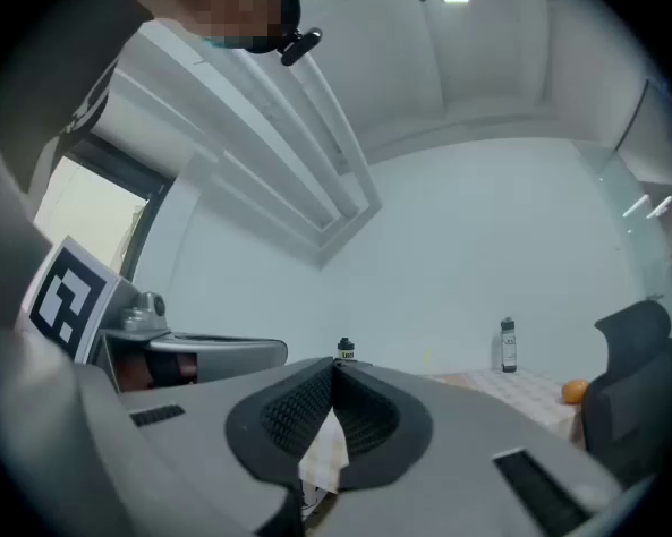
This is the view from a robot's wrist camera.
Point (x=364, y=138) appears at a camera distance of 177.7 cm.
Of point (x=442, y=136) and point (x=179, y=229), the one with the larger depth is point (x=442, y=136).
The range offset of point (x=241, y=292) beyond point (x=294, y=375) is 67.7 cm.
The nearer to the camera, of point (x=397, y=126) and point (x=232, y=254), is point (x=232, y=254).
Point (x=294, y=375) lies at a distance from point (x=364, y=138) of about 237.8 cm.
